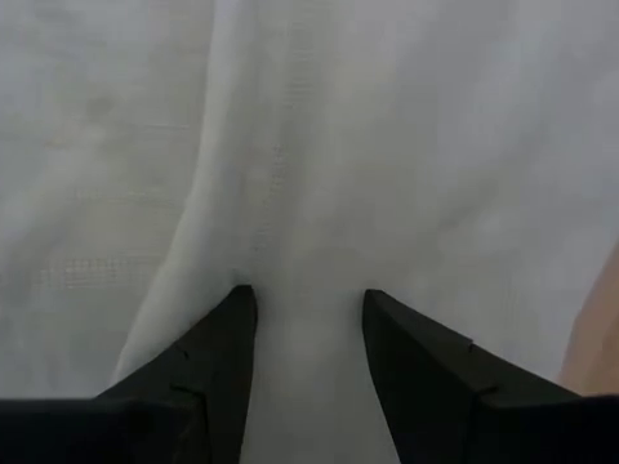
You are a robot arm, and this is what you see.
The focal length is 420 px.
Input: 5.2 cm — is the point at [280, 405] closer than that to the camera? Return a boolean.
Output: False
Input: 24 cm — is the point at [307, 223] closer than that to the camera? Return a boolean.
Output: True
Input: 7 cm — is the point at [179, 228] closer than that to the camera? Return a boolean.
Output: False
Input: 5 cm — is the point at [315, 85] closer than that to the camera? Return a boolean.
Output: False
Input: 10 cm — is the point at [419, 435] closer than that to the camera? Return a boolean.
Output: True
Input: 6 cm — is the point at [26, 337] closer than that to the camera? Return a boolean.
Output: False
